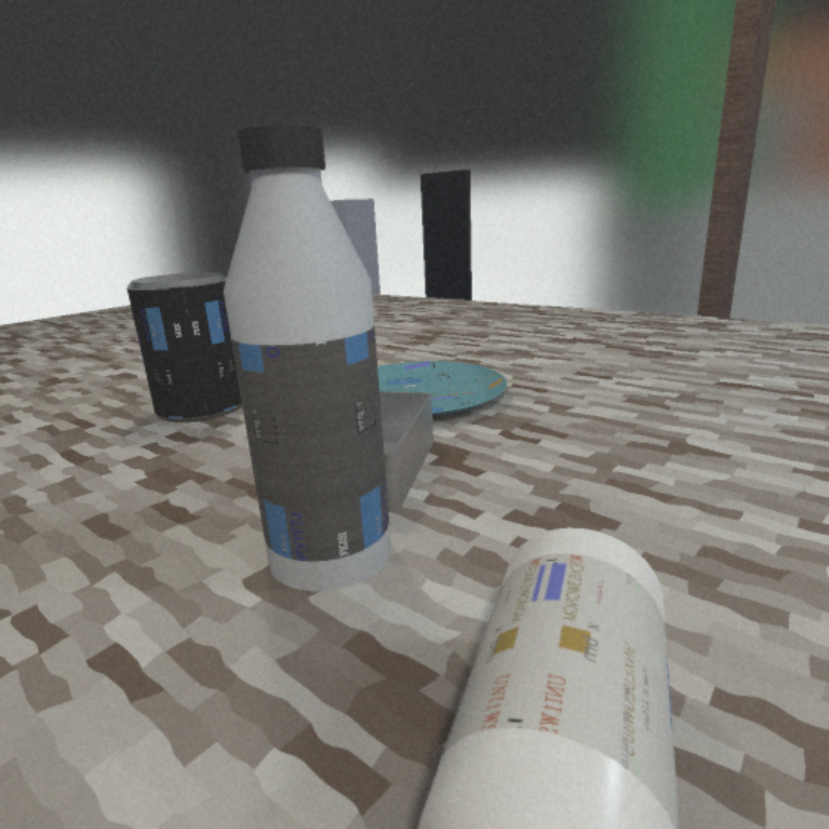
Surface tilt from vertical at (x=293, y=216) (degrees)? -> 24 deg
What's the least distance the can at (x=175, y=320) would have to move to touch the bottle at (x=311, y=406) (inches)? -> 7.8 inches
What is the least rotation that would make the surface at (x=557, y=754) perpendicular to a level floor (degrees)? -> 87 deg
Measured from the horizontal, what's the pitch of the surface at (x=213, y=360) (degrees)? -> 90 deg
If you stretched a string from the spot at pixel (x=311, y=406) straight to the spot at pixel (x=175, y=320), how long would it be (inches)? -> 10.1 inches
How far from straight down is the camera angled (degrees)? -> 70 deg
